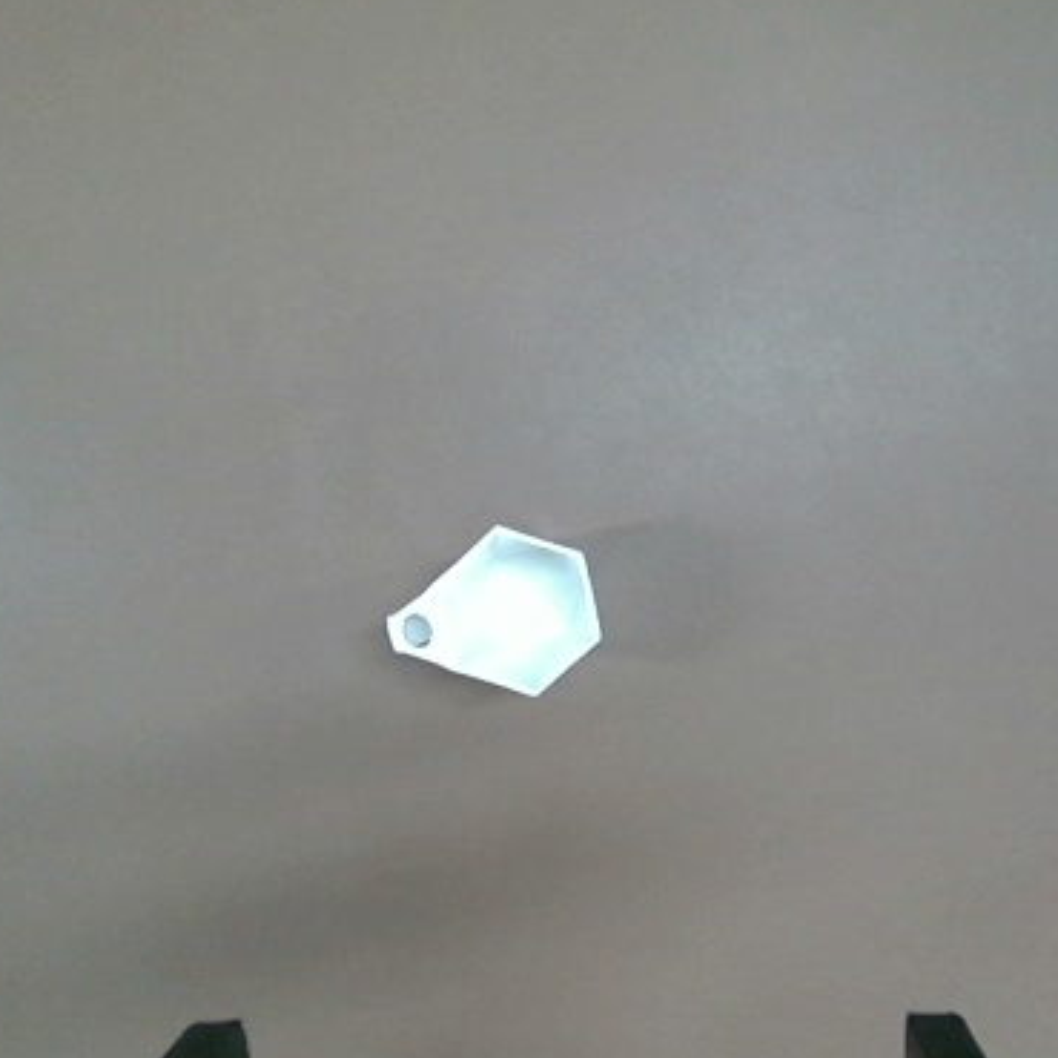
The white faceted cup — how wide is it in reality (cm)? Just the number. 10.0
